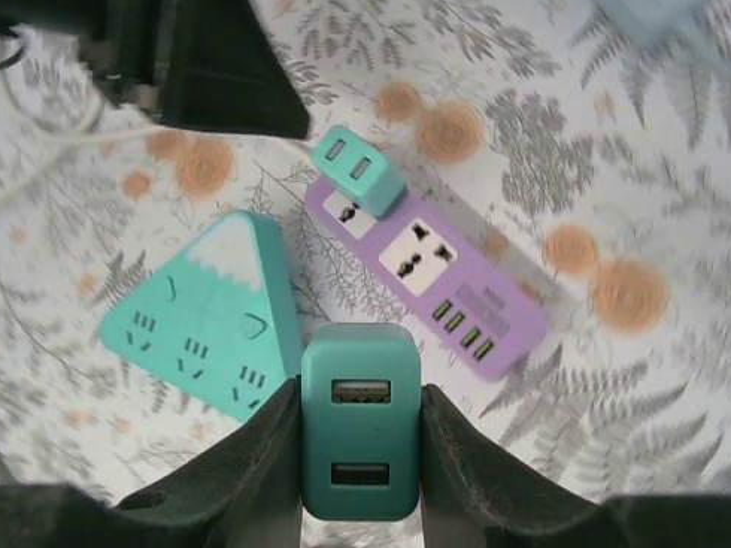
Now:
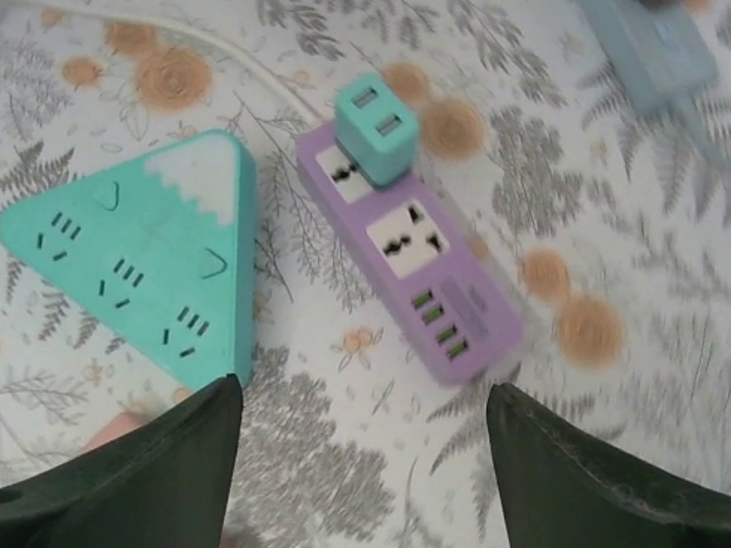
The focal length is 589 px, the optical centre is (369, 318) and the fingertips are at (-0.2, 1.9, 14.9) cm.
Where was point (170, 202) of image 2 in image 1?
[211, 282]
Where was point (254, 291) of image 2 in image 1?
[302, 335]
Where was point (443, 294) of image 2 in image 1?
[461, 301]
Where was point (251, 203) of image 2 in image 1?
[280, 261]
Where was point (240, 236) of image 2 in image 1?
[271, 295]
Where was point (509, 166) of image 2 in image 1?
[513, 151]
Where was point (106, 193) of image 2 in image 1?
[164, 287]
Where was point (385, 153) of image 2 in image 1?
[363, 195]
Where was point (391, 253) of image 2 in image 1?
[406, 274]
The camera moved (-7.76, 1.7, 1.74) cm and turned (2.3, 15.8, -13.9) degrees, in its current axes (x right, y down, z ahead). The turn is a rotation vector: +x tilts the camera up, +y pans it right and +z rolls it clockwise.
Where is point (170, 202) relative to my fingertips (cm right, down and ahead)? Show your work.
In image 1: (211, 282)
Lens distortion: small
With the camera's turn undone = (211, 282) rotated by (-2.3, -15.8, 13.9) degrees = (33, 240)
Parallax in x = 33 − 170 = -137 px
Pixels from centre = 33 − 369 = -336 px
Depth = (focal length × move right − pixels from centre × move ahead) ÷ parallax = (589 × (-7.76) − (-336) × 1.74) ÷ (-137) = (-4570.64 − (-584.64)) ÷ (-137) = -3986 ÷ (-137) = 29.1 cm
Right of the camera = (x − centre x) × depth ÷ focal length = (170 − 369) × 29.1 ÷ 589 = -9.8 cm
Down from the camera = (y − centre y) × depth ÷ focal length = (202 − 318) × 29.1 ÷ 589 = -5.7 cm
From the fingertips = (right, down, depth) − fingertips = (-9.8, -5.7, 29.1) − (-0.2, 1.9, 14.9) = (-9.6, -7.6, 14.2) cm
If I closed now, would that point be between the fingertips? no
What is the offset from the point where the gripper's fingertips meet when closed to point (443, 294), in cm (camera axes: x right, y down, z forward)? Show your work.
In image 1: (461, 301)
Lens distortion: small
With the camera's turn undone = (461, 301) rotated by (-2.3, -15.8, 13.9) degrees = (298, 327)
Parallax in x = 298 − 443 = -145 px
Pixels from centre = 298 − 369 = -71 px
Depth = (focal length × move right − pixels from centre × move ahead) ÷ parallax = (589 × (-7.76) − (-71) × 1.74) ÷ (-145) = (-4570.64 − (-123.54)) ÷ (-145) = -4447.1 ÷ (-145) = 30.7 cm
Right of the camera = (x − centre x) × depth ÷ focal length = (443 − 369) × 30.7 ÷ 589 = 3.9 cm
Down from the camera = (y − centre y) × depth ÷ focal length = (294 − 318) × 30.7 ÷ 589 = -1.3 cm
From the fingertips = (right, down, depth) − fingertips = (3.9, -1.3, 30.7) − (-0.2, 1.9, 14.9) = (4.1, -3.2, 15.8) cm
If I closed now, would that point be between the fingertips? no
